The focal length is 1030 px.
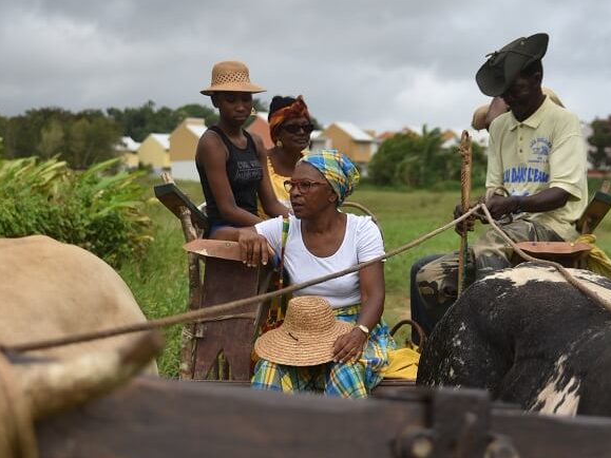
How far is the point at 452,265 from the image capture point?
541cm

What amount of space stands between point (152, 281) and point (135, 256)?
1915 millimetres

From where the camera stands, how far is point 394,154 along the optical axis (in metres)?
51.1

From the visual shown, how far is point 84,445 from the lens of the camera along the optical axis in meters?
1.54

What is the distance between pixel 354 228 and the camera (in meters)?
5.05

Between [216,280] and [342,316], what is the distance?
64 cm

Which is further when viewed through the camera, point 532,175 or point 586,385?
point 532,175

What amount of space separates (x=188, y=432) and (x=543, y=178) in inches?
172

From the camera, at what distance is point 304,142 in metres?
6.71

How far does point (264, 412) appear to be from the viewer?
157 centimetres

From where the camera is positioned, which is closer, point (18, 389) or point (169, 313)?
point (18, 389)

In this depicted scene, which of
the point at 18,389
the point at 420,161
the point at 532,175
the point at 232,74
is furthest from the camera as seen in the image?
the point at 420,161

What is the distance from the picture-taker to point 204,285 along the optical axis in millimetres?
5104

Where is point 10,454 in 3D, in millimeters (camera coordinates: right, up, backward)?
(-422, -323, -1487)

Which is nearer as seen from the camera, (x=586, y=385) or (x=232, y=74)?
(x=586, y=385)

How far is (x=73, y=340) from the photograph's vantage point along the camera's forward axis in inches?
74.3

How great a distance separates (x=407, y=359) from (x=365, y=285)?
486 millimetres

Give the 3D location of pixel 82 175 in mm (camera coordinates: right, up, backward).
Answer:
(-2938, 703, -13770)

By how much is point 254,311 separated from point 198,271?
50 centimetres

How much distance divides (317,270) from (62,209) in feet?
20.7

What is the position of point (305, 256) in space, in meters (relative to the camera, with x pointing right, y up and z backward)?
(0.00, -0.14, -5.00)

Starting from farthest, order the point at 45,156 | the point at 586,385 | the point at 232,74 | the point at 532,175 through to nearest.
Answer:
the point at 45,156, the point at 232,74, the point at 532,175, the point at 586,385

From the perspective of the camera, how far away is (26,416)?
4.82 ft
